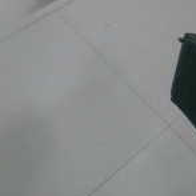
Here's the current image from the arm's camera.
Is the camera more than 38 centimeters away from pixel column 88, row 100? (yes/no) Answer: no
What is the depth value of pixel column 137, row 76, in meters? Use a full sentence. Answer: Seen from the camera, pixel column 137, row 76 lies at a depth of 0.164 meters.
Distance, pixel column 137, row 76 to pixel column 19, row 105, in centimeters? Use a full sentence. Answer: The real-world distance between pixel column 137, row 76 and pixel column 19, row 105 is approximately 6.6 centimeters.
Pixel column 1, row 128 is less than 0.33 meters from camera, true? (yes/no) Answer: yes
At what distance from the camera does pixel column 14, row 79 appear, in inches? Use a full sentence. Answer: Pixel column 14, row 79 is at a depth of 5.8 inches.
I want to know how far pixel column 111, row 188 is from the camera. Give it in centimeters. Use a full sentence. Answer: The depth of pixel column 111, row 188 is 13.7 centimeters.
